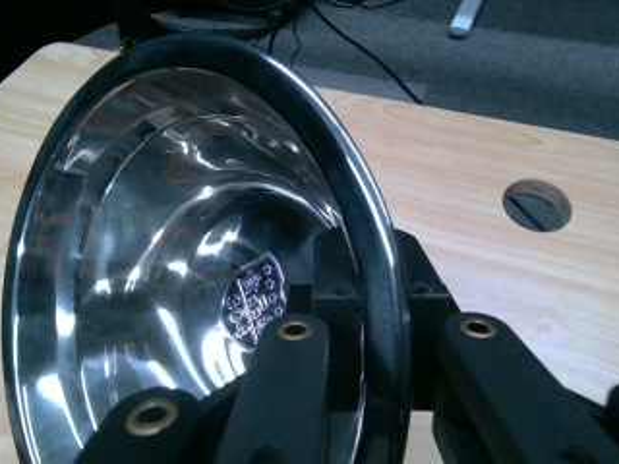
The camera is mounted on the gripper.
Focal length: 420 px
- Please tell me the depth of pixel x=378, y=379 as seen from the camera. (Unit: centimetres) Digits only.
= 7.4
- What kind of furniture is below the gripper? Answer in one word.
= Table
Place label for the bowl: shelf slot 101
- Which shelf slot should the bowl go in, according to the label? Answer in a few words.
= Shelf slot 101
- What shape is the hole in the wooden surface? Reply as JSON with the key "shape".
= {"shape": "round"}
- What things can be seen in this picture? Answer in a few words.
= Metal bowl, black gripper, wooden table, cables, carpet
